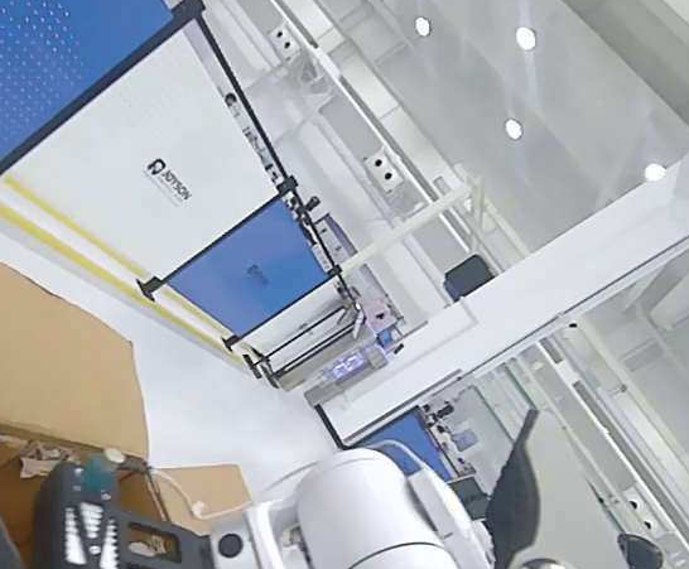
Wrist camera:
[request] Who's closer to the camera, the surface at x=203, y=440 or the surface at x=287, y=39?
[reply] Closer: the surface at x=203, y=440
[request] How far off is the surface at x=410, y=246 from whoever took this picture (cm)?
[reply] It's roughly 720cm from the lens.
[request] The surface at x=61, y=408 vs the surface at x=194, y=565: is the first one farther from the camera?
[reply] yes
